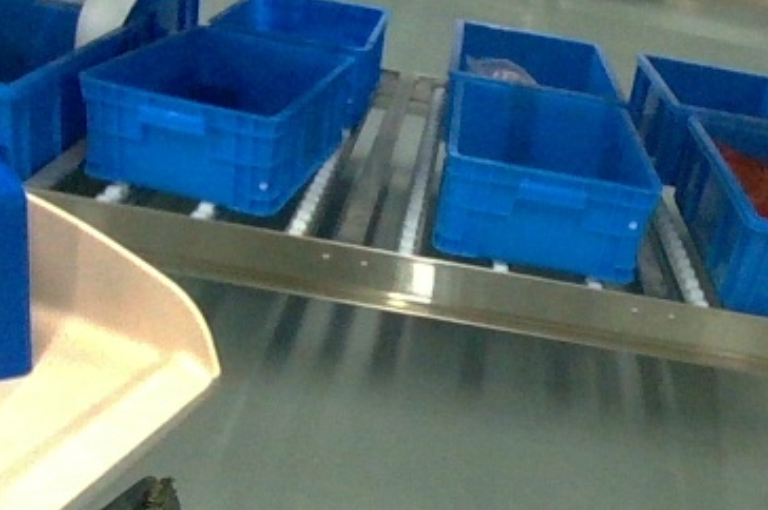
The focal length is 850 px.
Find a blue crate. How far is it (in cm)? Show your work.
Location: (551, 186)
Endpoints: (447, 163), (657, 198)
Apparent span = √((657 − 447)² + (198 − 163)²) = 213 px
Actual span ≈ 31.4 cm
Depth = focal length × actual span / apparent span = 850 × 31.4 / 213 = 125.3 cm
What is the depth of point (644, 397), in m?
1.65
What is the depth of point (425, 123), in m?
1.79
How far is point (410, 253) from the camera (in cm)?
130.0
